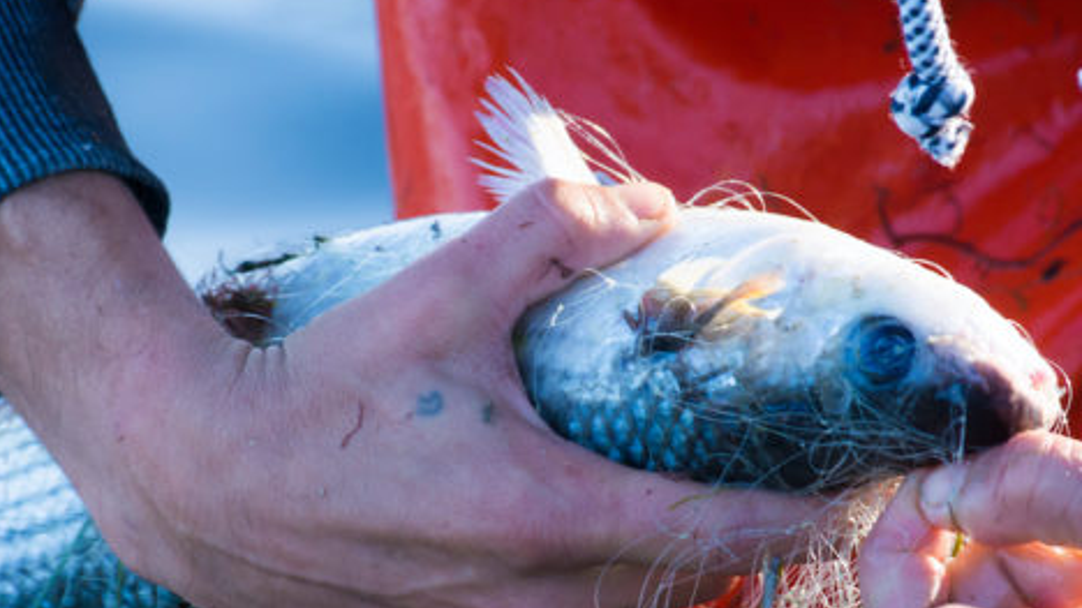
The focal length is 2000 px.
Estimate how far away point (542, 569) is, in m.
0.495
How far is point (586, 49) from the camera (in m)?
0.654
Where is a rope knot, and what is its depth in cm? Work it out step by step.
Position in the image: (935, 112)
Opposite edges: (916, 72), (955, 162)
Span in the image = sqrt((955 - 916)^2 + (162 - 72)^2) = 98 px
Physical span ≈ 2.4 cm
Depth = focal length * physical span / span in the image = 2000 * 2.4 / 98 = 49.0 cm
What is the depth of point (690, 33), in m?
0.637
